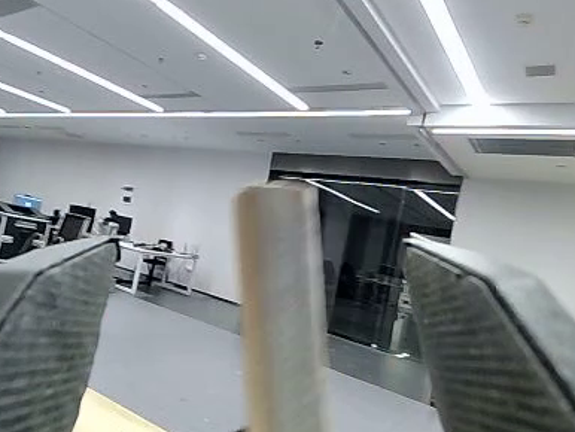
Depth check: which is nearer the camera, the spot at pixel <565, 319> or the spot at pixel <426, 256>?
The spot at pixel <565, 319>
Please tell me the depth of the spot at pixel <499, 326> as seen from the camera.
64 mm
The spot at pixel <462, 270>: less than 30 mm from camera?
No
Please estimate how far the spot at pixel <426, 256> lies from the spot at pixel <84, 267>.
63 mm
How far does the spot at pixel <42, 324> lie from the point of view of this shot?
65 mm
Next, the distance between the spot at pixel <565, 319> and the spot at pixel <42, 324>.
75 mm
